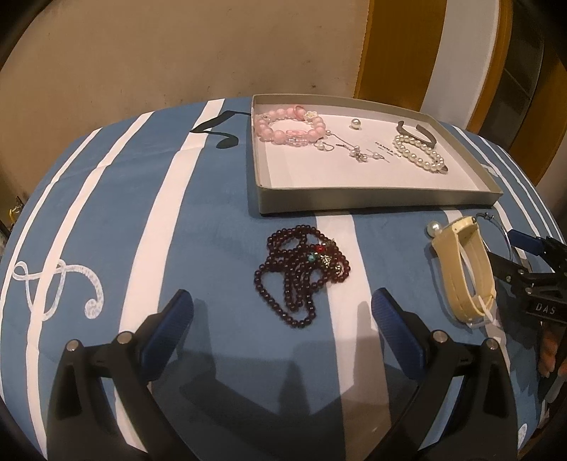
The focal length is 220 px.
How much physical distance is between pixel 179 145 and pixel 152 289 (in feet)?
0.56

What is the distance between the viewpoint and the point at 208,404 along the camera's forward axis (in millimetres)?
82

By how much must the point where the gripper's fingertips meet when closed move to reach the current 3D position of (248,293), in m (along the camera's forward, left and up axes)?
(-0.009, 0.019, -0.001)

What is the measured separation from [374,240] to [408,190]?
0.159 feet

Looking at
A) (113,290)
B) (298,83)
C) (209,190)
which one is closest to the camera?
(113,290)

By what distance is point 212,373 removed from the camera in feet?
0.30

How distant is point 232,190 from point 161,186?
0.07 metres

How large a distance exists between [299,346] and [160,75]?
457 mm

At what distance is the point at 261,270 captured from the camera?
126 millimetres

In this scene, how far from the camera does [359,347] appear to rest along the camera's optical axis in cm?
10.4

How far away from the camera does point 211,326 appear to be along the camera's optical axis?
0.356 feet

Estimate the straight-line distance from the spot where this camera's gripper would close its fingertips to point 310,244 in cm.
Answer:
3.5

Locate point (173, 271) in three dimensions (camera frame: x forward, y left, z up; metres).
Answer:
(0.127, 0.071, -0.025)

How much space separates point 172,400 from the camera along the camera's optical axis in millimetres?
80

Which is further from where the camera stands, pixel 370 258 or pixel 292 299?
pixel 370 258

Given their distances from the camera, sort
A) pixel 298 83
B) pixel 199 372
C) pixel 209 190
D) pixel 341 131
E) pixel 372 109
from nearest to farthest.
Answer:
pixel 199 372 → pixel 209 190 → pixel 341 131 → pixel 372 109 → pixel 298 83

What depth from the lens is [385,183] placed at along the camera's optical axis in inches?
7.32

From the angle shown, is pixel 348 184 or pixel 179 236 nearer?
pixel 179 236

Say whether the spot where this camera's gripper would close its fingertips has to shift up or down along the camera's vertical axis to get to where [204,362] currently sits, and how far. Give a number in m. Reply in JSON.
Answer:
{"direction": "down", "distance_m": 0.035}

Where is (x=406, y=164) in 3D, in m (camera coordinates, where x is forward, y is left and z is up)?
(0.210, -0.140, 0.076)

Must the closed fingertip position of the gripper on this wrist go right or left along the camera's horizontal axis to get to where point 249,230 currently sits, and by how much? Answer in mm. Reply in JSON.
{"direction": "left", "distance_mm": 23}

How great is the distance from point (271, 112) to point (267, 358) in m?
0.26

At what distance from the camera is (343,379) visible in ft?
0.31

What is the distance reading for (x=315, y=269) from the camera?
133 millimetres

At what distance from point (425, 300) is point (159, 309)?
0.566 feet

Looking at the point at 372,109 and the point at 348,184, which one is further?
the point at 372,109

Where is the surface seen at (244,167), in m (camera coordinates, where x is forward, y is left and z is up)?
(0.189, 0.034, 0.058)
